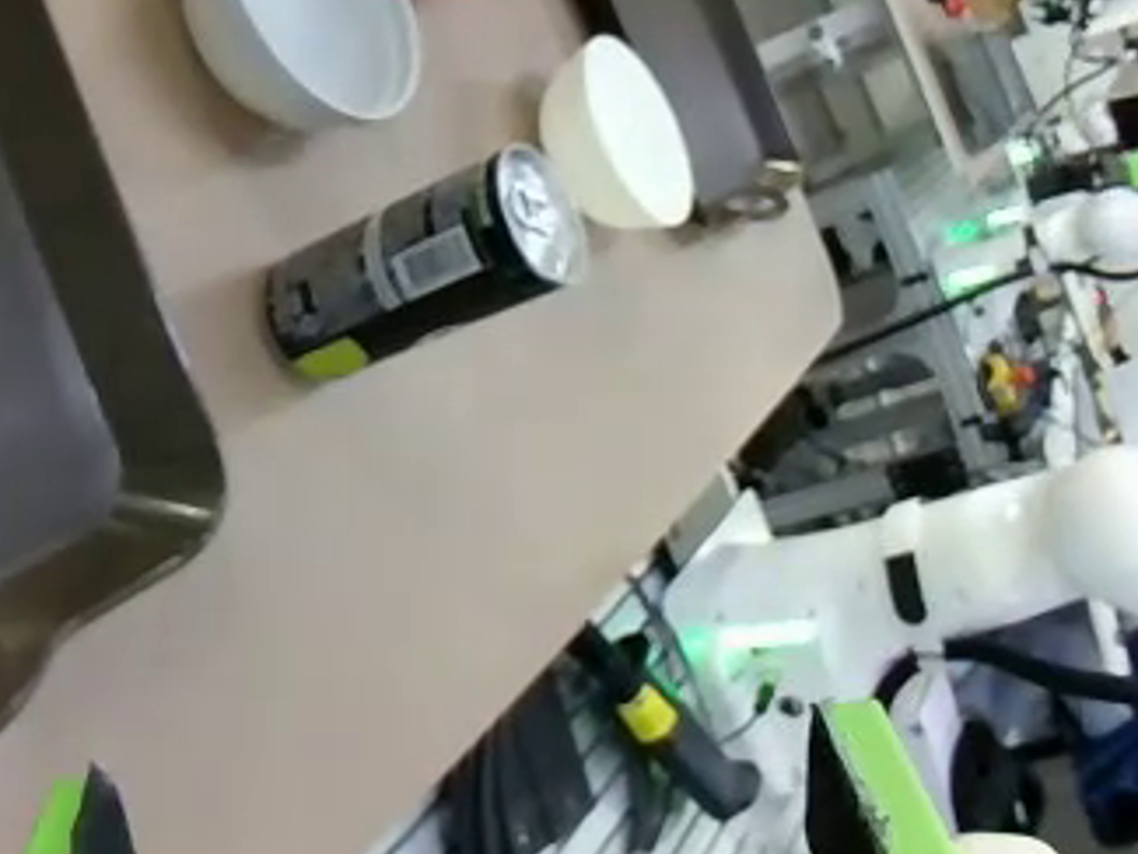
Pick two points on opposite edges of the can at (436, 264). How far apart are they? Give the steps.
Physical size ≈ 12.2 cm
Opposite edges: (275, 342), (568, 201)
Size in pixels = √((568 - 275)² + (342 - 201)²) = 325 px
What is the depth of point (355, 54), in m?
0.54
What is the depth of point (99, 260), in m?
0.40
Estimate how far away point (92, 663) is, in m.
0.37
